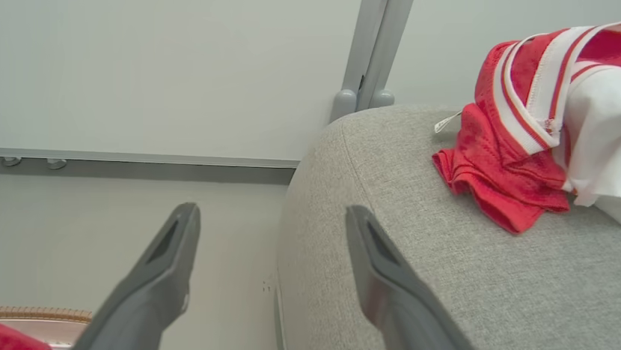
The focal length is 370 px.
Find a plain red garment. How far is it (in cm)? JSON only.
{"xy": [500, 166], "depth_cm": 24.5}
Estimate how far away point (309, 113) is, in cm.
67.5
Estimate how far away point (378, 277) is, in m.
0.082
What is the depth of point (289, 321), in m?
0.370
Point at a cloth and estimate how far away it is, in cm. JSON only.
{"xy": [593, 130], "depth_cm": 20.8}
